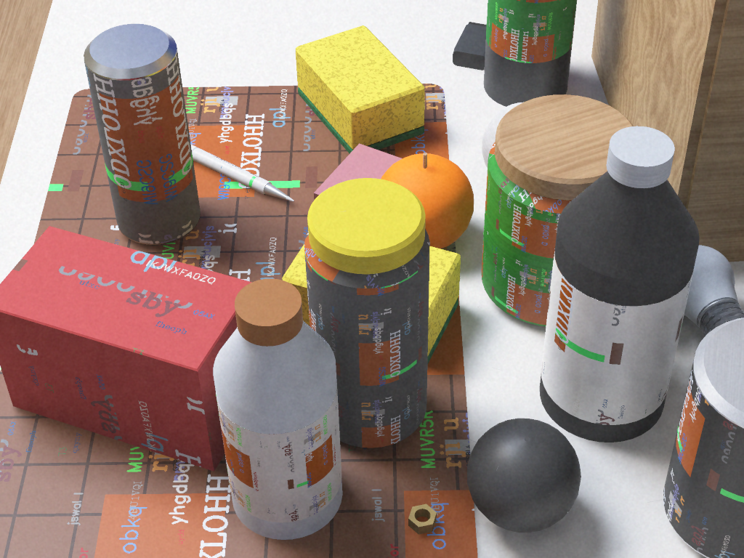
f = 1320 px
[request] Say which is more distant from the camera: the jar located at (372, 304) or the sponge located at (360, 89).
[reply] sponge
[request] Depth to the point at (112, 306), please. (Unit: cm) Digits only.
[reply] 67.4
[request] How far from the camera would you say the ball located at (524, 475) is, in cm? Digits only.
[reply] 63.1
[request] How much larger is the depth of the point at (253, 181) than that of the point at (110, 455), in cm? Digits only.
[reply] 14.9
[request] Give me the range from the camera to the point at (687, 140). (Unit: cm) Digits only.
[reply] 74.4
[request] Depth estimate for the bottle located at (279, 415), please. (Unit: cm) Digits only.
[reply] 59.9
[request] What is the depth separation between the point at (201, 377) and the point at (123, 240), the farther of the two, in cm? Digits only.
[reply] 18.2
